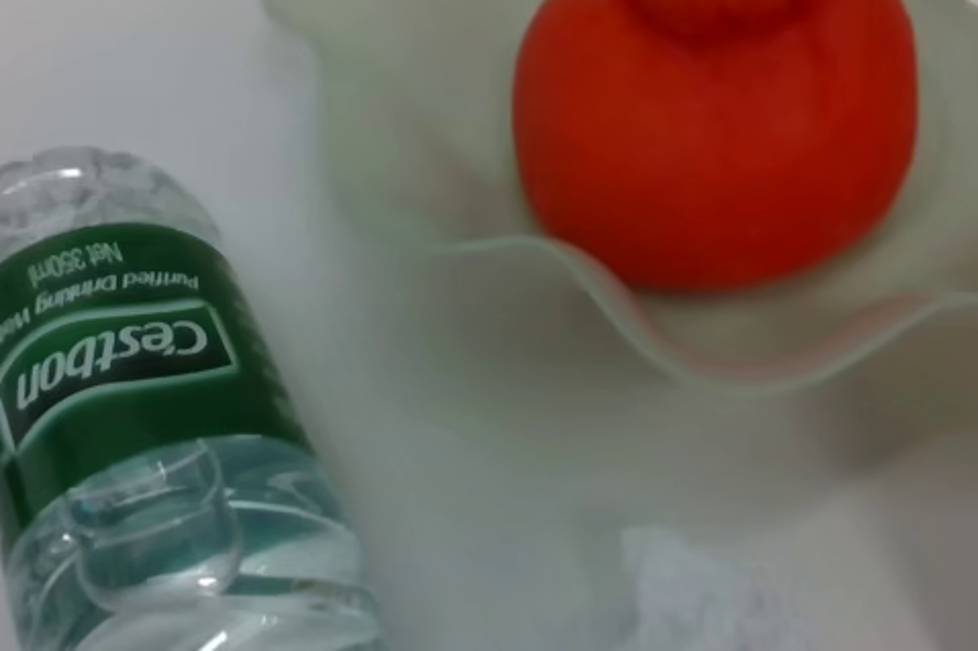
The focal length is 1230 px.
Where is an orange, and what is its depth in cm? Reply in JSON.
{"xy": [715, 92], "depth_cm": 24.8}
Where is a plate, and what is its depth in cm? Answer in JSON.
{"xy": [446, 168], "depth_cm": 28.9}
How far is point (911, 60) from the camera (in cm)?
26.0
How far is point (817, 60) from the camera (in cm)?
24.6
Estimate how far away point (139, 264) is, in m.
0.23
